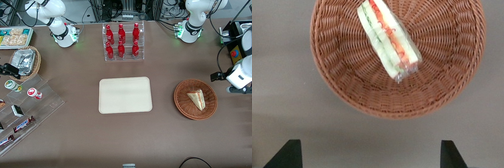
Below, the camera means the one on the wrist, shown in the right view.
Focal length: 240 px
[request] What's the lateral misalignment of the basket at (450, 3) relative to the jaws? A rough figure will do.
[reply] About 12 cm to the right, I think.
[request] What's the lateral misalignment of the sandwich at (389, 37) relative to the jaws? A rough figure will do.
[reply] About 1 cm to the right, I think.
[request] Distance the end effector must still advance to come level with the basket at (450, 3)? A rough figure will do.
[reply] 27 cm along the approach axis.
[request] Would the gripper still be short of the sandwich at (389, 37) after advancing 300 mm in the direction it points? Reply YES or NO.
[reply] NO.
